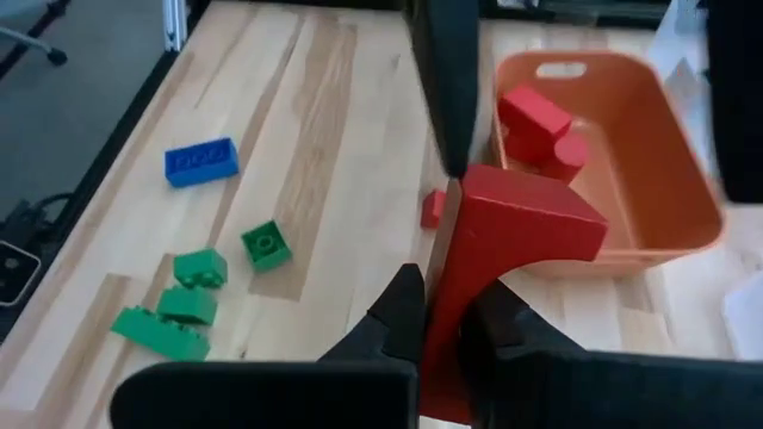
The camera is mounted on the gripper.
If the camera had to face away from the blue block at (199, 162), which way would it rotate, right or left?
A) left
B) right
B

If you cut the photo vertically between the blue block at (199, 162) and the red block at (533, 118), would the red block at (533, 118) be on the left-hand piece?
A) yes
B) no
B

With the gripper at the image centre, which of its sides is less likely to bump the green block at (171, 339), right or left?
A) left
B) right
B

Putting the red block at (533, 118) and the green block at (171, 339) in a lunchbox without changing their sideways order in the image, on which side does the red block at (533, 118) end up: right or left?
A) left
B) right
B

